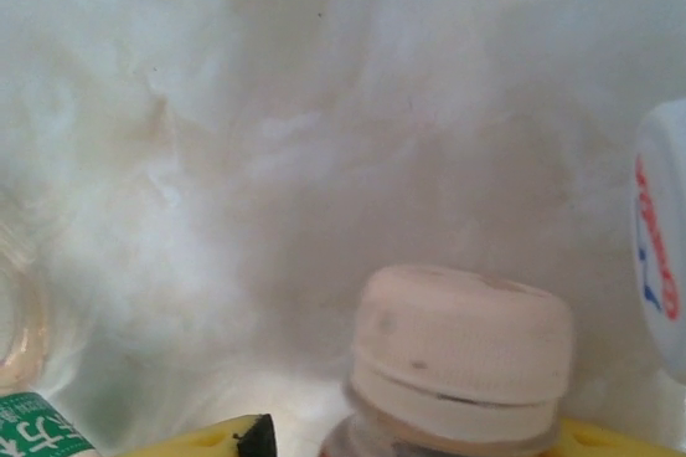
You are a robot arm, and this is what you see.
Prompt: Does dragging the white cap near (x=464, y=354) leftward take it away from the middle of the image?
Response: No

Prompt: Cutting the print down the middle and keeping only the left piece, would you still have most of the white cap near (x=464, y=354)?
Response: No

